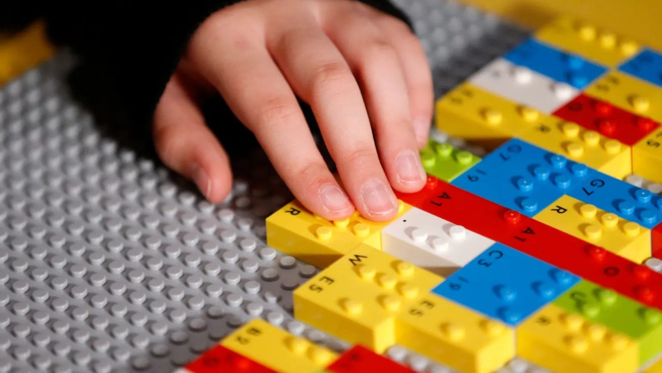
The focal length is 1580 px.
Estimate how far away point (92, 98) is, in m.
0.587
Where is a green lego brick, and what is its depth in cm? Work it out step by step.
Position in the image: (446, 160)
Edge pixels: (420, 156), (478, 162)
Apparent span = sqrt((478 - 420)**2 + (162 - 156)**2) = 58 px
Physical span ~ 1.9 cm
Distance from the camera = focal length * physical span / apparent span = 1580 * 1.9 / 58 = 51.8 cm
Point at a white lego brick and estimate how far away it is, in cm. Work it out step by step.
Position in the image: (432, 241)
Edge pixels: (381, 232), (483, 251)
Apparent span = sqrt((483 - 381)**2 + (251 - 232)**2) = 104 px
Physical span ~ 3.2 cm
Distance from the camera = focal length * physical span / apparent span = 1580 * 3.2 / 104 = 48.6 cm
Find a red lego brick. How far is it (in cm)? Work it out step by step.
Position in the image: (607, 118)
Edge pixels: (562, 107), (652, 131)
Apparent span = sqrt((652 - 562)**2 + (131 - 107)**2) = 93 px
Physical span ~ 3.2 cm
Distance from the camera = focal length * physical span / apparent span = 1580 * 3.2 / 93 = 54.4 cm
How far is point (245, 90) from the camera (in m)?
0.513
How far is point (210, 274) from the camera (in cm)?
48.8
